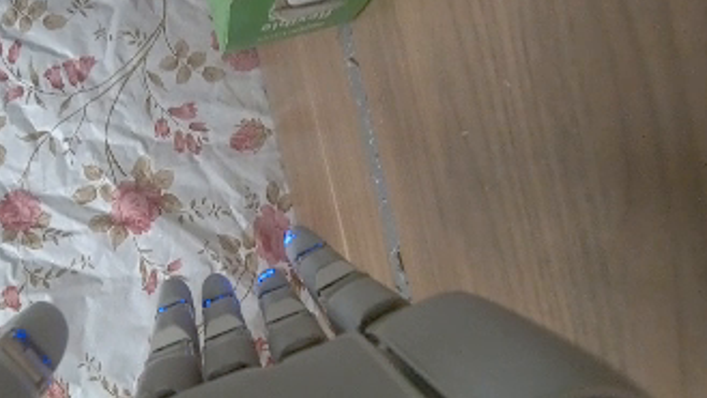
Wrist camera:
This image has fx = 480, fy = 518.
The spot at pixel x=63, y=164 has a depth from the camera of 45.2 centimetres.
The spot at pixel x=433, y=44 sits 22.0 centimetres from the camera.
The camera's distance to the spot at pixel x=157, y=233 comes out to 47.2 centimetres.
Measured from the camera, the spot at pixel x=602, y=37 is 14.9 centimetres away.
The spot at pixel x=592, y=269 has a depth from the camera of 16.7 centimetres.
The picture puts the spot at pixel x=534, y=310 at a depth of 19.6 centimetres.
